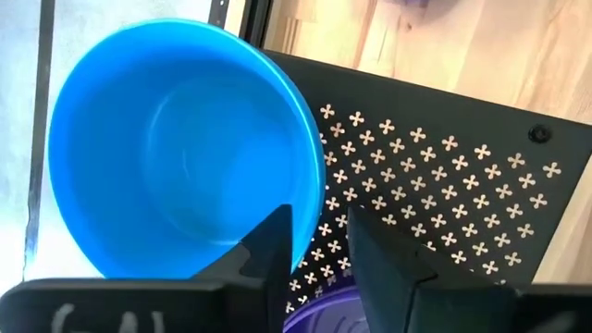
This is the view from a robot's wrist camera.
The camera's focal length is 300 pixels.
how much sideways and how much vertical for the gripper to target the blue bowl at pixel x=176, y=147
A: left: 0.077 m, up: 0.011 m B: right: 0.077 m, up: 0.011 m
A
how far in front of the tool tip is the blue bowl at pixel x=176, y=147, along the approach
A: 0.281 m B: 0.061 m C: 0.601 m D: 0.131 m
B
